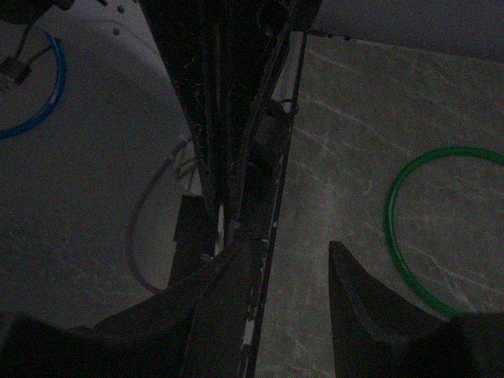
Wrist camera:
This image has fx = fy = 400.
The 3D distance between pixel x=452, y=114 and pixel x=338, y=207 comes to 24 cm.
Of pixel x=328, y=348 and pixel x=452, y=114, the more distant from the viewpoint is pixel x=452, y=114.
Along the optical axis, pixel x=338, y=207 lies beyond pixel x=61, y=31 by 22 cm.
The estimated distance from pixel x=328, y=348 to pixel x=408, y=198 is 24 cm.
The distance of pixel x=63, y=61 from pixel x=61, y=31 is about 34 cm.
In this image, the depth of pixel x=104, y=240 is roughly 55 cm.
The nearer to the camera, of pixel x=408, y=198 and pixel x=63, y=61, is pixel x=408, y=198.
